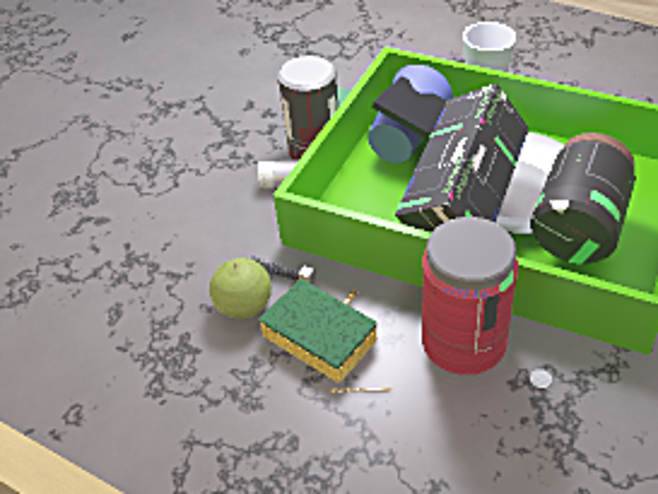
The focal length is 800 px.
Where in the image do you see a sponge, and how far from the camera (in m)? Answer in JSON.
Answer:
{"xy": [319, 328], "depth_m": 0.768}

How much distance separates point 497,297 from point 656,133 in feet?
1.26

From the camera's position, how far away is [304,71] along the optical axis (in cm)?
90.3

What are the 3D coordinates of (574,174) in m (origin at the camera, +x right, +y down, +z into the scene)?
(0.245, -0.072, 0.774)

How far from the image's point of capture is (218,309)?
2.636ft

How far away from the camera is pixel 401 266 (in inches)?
32.34

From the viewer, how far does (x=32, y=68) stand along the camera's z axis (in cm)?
116.2

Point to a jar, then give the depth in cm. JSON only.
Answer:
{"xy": [584, 198], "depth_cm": 74.8}

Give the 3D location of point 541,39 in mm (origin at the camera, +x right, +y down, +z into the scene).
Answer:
(311, -304, 1133)

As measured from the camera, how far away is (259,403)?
29.55 inches

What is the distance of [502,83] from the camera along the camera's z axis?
0.96 m

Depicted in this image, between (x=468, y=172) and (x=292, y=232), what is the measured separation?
0.20m

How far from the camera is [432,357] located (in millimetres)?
754

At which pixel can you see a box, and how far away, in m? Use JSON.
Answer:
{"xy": [466, 162], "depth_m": 0.783}

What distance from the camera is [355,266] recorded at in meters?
0.85

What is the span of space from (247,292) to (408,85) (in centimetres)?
33.5

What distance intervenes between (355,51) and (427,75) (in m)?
0.22
